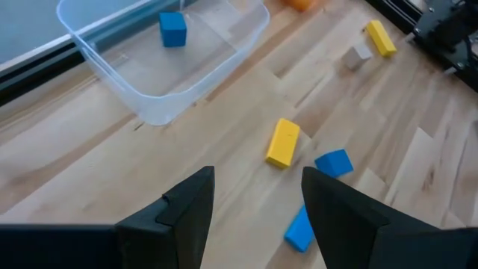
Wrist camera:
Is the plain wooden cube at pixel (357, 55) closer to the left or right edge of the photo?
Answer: right
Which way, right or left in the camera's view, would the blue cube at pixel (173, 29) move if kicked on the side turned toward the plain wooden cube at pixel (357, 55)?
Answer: left
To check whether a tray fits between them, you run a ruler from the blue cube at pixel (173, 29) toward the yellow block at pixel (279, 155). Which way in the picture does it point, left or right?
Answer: right
